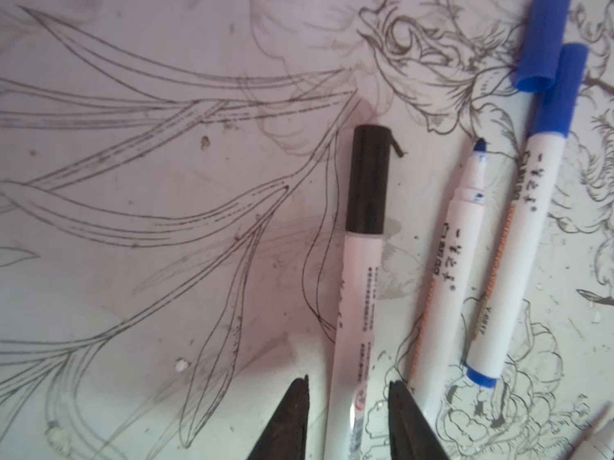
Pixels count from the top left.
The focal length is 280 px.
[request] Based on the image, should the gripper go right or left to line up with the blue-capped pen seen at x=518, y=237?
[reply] right
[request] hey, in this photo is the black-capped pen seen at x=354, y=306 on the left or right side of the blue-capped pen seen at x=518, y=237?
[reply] left
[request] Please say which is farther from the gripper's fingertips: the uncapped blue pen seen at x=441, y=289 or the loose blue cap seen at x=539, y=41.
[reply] the loose blue cap
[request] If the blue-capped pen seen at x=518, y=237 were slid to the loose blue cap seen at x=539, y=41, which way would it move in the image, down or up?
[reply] up
